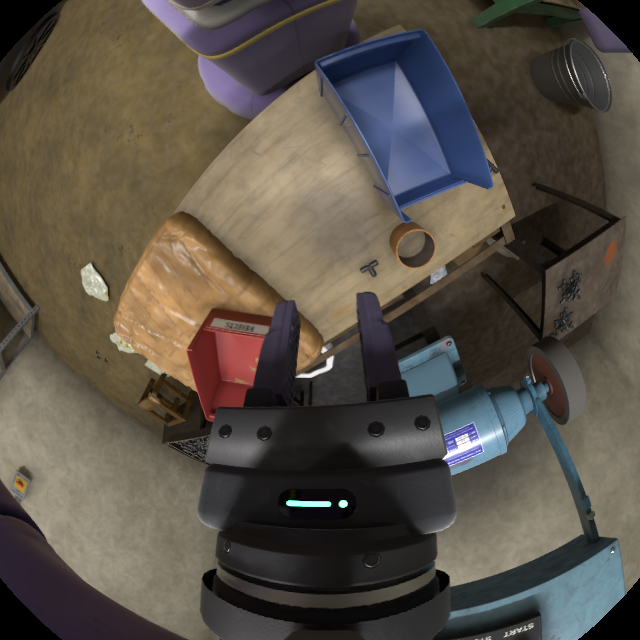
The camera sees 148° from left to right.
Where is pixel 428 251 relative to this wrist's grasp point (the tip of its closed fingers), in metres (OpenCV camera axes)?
(0.194, -0.119, 0.281)

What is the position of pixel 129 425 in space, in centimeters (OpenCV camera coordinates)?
(-176.6, 97.8, 167.2)

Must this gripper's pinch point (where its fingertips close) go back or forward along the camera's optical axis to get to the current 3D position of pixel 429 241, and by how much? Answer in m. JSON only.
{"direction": "forward", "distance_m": 0.273}

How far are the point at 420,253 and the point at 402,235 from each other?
0.082 meters

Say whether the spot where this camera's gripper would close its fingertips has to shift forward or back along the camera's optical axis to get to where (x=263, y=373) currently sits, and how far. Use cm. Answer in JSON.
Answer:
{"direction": "back", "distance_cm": 3.7}

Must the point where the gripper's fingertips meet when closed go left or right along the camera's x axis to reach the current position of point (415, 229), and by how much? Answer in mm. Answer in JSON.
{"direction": "right", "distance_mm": 153}

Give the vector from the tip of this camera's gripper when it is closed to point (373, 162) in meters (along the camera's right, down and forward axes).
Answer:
(0.061, -0.185, 0.124)

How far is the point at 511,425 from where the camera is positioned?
0.388m

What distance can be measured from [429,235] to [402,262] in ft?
0.226

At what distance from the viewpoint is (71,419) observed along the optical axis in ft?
3.856

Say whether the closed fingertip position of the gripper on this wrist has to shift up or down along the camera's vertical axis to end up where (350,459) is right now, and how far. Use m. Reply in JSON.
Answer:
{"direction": "down", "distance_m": 0.042}

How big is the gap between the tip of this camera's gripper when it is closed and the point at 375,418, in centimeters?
7.5

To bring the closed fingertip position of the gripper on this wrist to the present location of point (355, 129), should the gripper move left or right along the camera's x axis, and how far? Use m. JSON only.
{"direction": "right", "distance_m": 0.038}

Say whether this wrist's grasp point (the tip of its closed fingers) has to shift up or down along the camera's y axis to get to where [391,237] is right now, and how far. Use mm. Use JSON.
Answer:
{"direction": "up", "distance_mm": 141}

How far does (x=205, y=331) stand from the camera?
1.427ft

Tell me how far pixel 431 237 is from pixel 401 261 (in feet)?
0.226

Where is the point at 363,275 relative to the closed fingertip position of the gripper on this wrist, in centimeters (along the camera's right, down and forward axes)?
(8.1, -8.1, 34.4)

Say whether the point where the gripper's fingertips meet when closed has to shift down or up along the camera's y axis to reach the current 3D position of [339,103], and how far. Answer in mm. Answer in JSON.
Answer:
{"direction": "up", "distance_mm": 245}

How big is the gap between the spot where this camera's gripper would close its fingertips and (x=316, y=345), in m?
0.411

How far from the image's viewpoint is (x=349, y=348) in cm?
114.5
